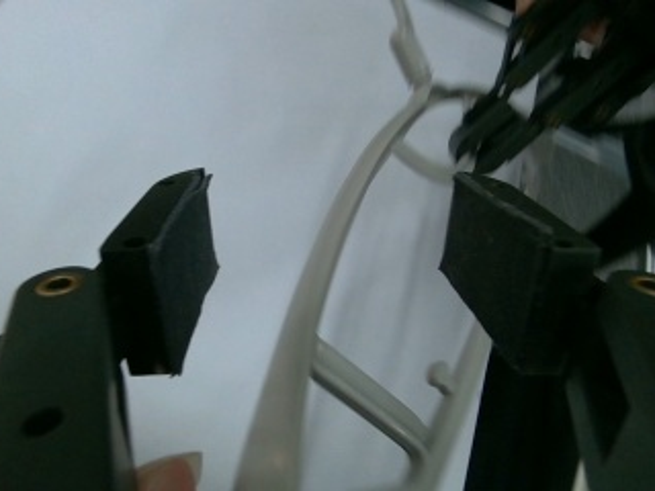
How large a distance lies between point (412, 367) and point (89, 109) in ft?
1.084

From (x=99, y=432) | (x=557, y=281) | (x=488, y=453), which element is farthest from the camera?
(x=488, y=453)

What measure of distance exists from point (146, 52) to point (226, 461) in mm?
341

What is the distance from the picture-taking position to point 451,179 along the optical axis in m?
0.424

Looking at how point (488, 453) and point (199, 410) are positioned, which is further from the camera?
point (488, 453)

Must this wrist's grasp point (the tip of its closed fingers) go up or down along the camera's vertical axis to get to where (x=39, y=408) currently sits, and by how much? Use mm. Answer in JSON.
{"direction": "down", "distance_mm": 24}

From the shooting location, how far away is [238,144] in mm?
375

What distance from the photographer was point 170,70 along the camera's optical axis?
0.384 meters

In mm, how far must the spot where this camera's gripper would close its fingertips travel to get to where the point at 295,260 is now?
245

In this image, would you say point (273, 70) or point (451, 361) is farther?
point (273, 70)

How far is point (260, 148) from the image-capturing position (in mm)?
379

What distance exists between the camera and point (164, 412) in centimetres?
28.8

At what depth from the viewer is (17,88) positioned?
34.1 cm

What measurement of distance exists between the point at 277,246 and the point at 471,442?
210 mm

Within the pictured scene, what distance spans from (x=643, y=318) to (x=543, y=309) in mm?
15

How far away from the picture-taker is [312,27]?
0.446 m

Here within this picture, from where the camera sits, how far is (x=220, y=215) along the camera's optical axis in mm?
348

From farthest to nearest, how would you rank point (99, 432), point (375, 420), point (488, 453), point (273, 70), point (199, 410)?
point (273, 70) → point (488, 453) → point (375, 420) → point (199, 410) → point (99, 432)

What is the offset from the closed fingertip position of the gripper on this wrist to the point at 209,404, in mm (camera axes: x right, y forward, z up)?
(-79, 190, -112)

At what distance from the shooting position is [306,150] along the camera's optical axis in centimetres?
39.1

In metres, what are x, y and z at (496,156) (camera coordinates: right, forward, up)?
(0.087, 0.235, 0.046)

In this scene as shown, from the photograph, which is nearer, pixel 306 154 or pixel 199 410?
pixel 199 410

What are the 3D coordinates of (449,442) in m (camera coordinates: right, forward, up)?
(0.089, 0.332, -0.146)

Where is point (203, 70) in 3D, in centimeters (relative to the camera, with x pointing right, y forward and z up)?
(-11.2, 39.3, 15.7)

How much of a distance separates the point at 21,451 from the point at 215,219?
308 millimetres

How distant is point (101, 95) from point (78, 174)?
7.7 centimetres

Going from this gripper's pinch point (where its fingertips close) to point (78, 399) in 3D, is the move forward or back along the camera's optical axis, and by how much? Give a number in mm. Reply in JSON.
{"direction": "back", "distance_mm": 56}
